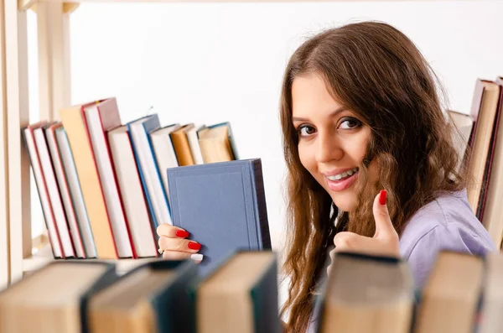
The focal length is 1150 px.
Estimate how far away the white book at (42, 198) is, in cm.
167.0
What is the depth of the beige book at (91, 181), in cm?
165.3
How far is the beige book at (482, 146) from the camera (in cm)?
167.0
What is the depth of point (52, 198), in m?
1.665
